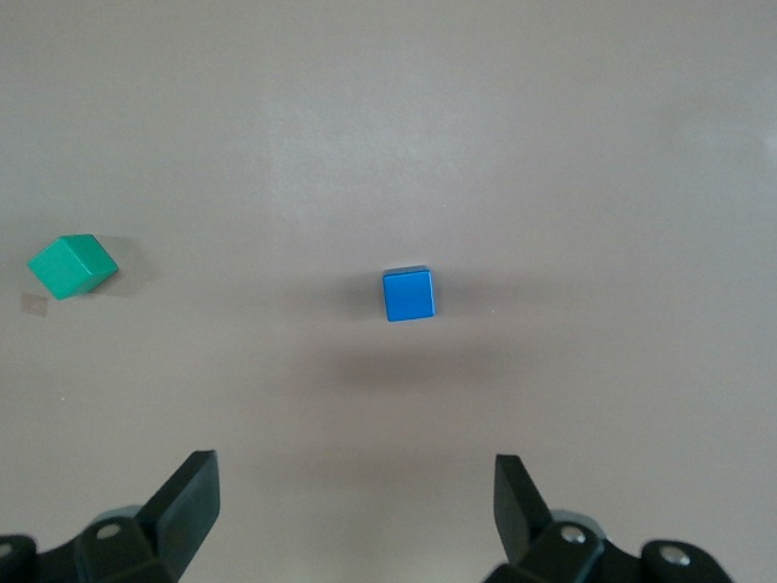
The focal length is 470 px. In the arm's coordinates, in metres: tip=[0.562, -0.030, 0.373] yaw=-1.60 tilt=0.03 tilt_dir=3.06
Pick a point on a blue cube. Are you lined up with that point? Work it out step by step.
Blue cube: at (407, 294)
Where the gripper would land: (379, 297)
Offset right in the image ≈ 0.030 m
Offset up in the image ≈ 0.010 m
Image right, in the arm's axes = (cos(yaw), sin(yaw)) = (cos(-1.60), sin(-1.60)) = (-0.029, -1.000)
Image up, in the arm's axes = (-sin(yaw), cos(yaw)) = (1.000, -0.029)
Move = offset right × image right + offset up × image up = 0.030 × (-0.029, -1.000) + 0.010 × (1.000, -0.029) = (0.009, -0.030) m
New position = tip + move = (0.562, -0.030) + (0.009, -0.030) = (0.571, -0.060) m
Length of the move = √(0.009² + (-0.030)²) = 0.031 m
Lined up (within 0.02 m)? 0.031 ≥ 0.02, so no
